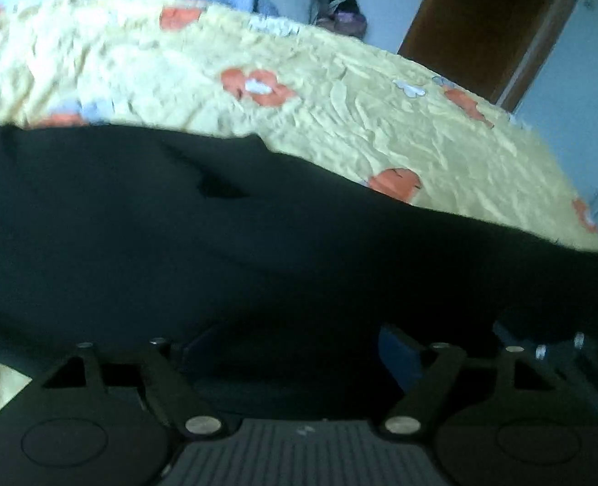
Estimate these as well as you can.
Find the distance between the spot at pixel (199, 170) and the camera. Depth: 23.3 centimetres.
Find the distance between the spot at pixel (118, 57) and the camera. Depth: 35.7 centimetres.
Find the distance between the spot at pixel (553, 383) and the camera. Depth: 6.4 centimetres.
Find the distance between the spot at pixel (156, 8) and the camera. Depth: 51.4 centimetres.
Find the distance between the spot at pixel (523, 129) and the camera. Depth: 60.8 centimetres.
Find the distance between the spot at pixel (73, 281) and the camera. Depth: 16.7 centimetres.
